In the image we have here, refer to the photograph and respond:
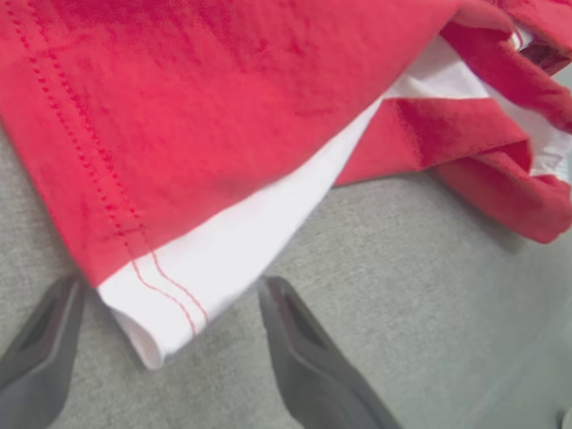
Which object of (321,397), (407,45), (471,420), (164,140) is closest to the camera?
(321,397)

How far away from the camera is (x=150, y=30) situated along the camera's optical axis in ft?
0.336

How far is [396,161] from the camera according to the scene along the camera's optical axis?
183 mm

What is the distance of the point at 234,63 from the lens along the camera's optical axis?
0.362 ft

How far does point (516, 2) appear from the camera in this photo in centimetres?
39.4

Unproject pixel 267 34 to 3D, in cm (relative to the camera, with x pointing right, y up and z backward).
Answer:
(-0.5, 4.4, -11.2)

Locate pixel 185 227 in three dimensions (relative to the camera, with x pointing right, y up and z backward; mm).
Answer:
(-23, -3, -102)

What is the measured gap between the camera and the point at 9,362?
0.218 feet

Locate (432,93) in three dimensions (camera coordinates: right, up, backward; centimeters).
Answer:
(5.2, 4.4, -18.0)

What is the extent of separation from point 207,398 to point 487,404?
0.114m

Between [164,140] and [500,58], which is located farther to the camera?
[500,58]

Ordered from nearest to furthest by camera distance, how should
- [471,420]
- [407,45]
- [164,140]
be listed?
[164,140]
[407,45]
[471,420]

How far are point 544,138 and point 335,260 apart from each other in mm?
141

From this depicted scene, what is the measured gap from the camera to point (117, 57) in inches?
3.94

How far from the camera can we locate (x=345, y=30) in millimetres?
120

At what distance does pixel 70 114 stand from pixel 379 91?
8.1 centimetres

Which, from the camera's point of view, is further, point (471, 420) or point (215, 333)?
point (471, 420)

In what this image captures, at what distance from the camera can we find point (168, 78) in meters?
0.104

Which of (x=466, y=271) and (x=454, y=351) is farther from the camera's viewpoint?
(x=466, y=271)

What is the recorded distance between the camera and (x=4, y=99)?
0.091 meters

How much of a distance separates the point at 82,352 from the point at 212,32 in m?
0.080

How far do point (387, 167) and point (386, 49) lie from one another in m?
0.062

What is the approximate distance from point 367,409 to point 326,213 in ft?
0.300
